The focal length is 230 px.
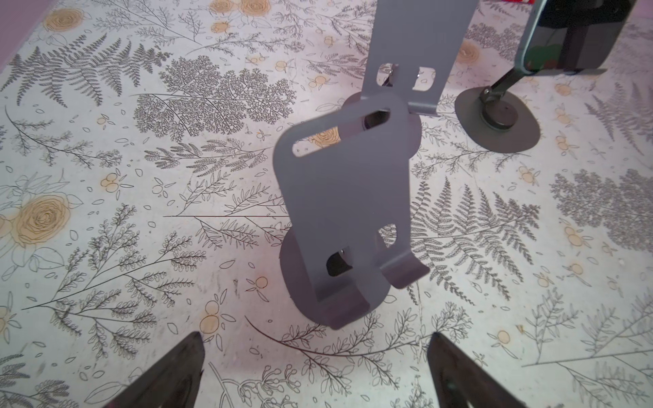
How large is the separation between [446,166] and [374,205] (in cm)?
15.0

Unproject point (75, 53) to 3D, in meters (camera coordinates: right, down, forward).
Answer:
(-0.259, -0.162, 0.245)

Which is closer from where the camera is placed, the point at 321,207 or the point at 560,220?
the point at 321,207

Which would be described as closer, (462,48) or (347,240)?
(347,240)

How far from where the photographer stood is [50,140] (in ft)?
0.673

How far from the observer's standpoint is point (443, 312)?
168mm

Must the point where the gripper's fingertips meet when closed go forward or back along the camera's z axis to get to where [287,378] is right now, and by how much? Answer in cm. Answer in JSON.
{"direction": "forward", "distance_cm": 5.5}

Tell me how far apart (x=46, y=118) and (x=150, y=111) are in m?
0.093

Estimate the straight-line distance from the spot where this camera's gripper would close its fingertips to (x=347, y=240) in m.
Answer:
0.044

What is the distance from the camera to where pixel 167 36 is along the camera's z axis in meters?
0.261

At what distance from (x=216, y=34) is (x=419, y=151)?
0.262 metres

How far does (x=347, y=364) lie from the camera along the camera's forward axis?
15.3 centimetres

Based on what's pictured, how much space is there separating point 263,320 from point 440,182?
18.4cm

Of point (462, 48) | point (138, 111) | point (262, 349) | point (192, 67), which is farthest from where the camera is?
point (462, 48)

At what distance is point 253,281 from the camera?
170 millimetres

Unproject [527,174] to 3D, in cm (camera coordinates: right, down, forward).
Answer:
(19.7, -3.5, 21.4)

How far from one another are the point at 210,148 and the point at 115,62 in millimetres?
153

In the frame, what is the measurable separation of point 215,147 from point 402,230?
0.585 feet

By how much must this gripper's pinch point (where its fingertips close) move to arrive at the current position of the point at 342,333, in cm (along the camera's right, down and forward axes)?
(1.8, 2.7, 6.6)

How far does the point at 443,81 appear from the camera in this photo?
0.163 meters

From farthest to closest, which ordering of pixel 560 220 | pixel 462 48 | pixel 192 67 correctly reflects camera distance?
pixel 462 48
pixel 192 67
pixel 560 220

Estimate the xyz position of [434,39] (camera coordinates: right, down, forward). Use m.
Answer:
(0.076, -0.106, 0.148)

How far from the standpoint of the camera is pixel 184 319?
158 millimetres

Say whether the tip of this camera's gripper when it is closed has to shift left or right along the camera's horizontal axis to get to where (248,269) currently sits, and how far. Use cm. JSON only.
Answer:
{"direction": "left", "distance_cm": 5.1}

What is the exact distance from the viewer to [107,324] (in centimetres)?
15.6

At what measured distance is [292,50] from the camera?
262mm

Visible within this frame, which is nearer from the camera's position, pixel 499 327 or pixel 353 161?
pixel 353 161
